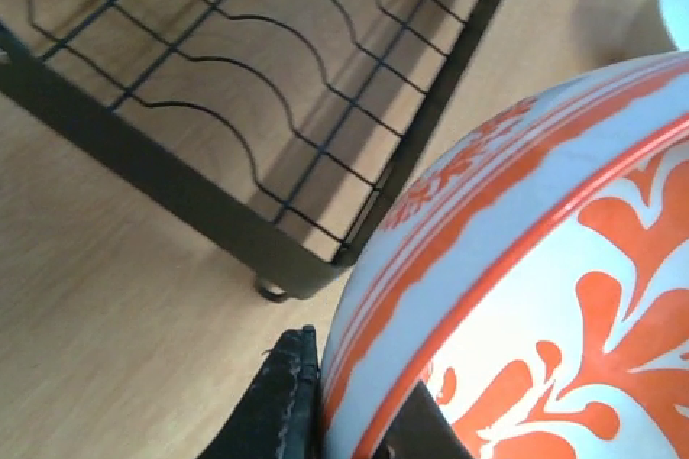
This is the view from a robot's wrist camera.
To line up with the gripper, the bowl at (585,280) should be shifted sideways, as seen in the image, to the left.
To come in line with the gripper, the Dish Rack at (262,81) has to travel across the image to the right.
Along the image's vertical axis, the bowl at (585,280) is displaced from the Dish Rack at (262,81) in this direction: down.
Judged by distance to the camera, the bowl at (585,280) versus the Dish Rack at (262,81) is closer.
